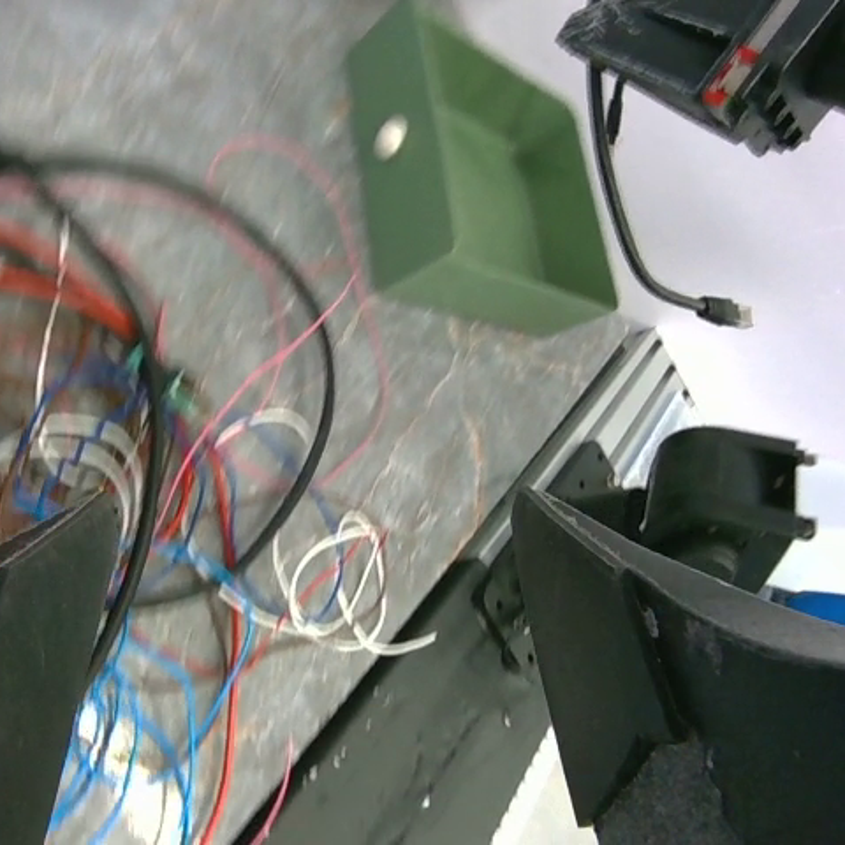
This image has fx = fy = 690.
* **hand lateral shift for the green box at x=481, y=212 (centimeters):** 13 to the right
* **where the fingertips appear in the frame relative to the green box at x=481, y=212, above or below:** below
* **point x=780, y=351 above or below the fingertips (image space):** above
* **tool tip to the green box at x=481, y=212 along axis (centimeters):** 38
